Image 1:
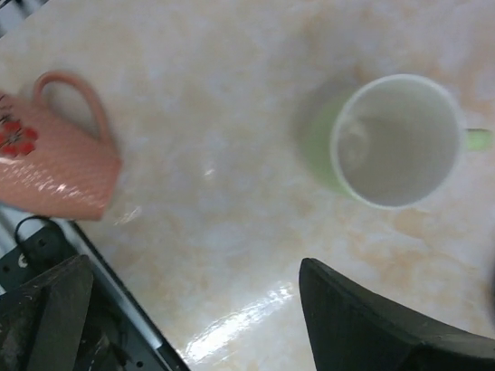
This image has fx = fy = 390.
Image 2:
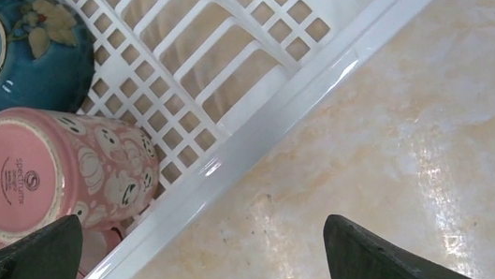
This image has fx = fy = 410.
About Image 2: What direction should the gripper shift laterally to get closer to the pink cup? left
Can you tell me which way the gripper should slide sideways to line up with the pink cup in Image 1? left
